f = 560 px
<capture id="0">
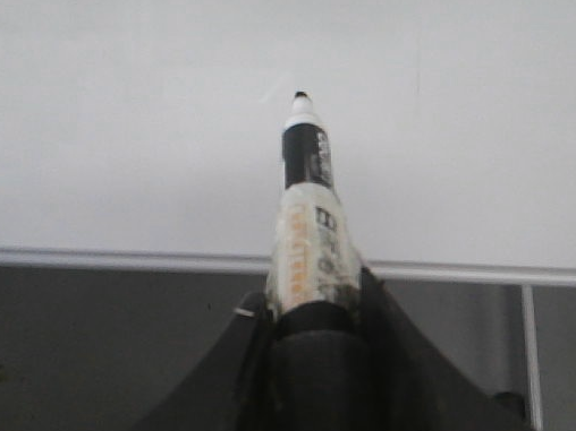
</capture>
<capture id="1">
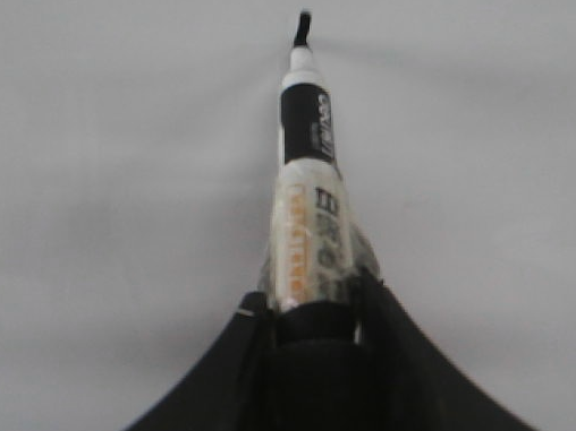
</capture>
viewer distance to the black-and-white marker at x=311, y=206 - 129 mm.
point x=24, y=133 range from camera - 205 mm.
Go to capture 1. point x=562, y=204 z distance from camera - 210 mm.
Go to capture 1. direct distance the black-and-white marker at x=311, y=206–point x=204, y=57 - 96 mm.
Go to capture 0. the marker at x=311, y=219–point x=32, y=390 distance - 1133 mm.
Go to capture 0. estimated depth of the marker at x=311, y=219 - 124 mm.
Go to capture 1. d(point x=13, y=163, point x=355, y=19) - 136 mm.
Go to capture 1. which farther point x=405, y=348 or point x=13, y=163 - Point x=13, y=163.
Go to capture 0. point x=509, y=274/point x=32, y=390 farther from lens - Point x=32, y=390.
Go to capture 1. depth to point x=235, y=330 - 98 mm.
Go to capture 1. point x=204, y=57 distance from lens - 199 mm.
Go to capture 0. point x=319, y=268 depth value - 111 mm.
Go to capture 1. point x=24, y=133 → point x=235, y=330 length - 146 mm.
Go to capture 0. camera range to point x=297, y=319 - 100 mm.
